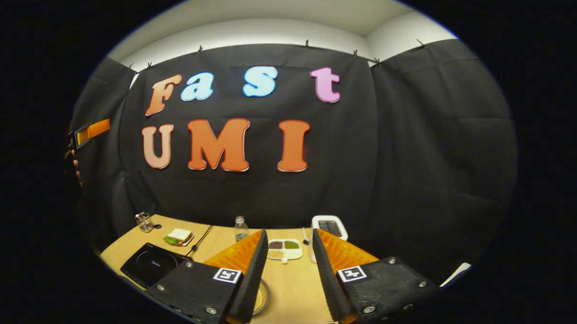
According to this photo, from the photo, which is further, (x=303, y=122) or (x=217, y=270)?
(x=303, y=122)

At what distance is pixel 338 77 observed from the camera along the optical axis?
0.734m

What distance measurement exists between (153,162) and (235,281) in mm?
956

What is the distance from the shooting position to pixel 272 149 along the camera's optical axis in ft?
2.411

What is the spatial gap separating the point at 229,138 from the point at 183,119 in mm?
287

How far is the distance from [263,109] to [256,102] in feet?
0.178

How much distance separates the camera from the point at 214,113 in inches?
26.56

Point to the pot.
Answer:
(261, 297)

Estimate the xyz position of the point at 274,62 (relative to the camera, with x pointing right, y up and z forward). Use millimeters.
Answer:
(-66, 589, 669)

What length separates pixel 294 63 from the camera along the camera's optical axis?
2.242ft

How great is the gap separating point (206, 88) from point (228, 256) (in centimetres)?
84.2

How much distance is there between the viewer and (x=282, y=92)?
70.3cm

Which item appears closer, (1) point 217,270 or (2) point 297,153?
(1) point 217,270

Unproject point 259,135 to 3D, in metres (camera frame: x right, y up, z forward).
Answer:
(-0.130, 0.143, 0.712)

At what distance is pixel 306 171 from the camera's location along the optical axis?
2.546 feet

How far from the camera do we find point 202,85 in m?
0.635

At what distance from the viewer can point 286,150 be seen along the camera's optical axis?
0.739m
